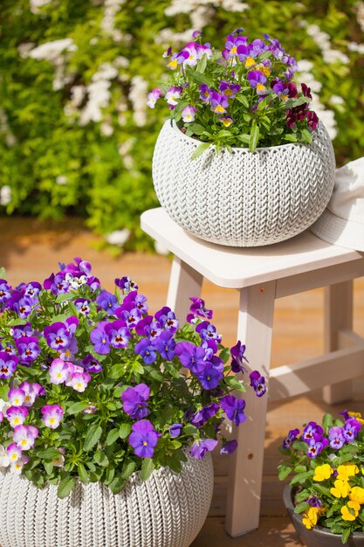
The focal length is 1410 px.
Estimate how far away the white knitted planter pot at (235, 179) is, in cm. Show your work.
Edges: (152, 182), (334, 182)
Physical size ≈ 27.0 cm
Size in pixels = 334 - 152 = 182 px
Depth = focal length * physical size / size in pixels = 1410 * 27.0 / 182 = 209.2 cm
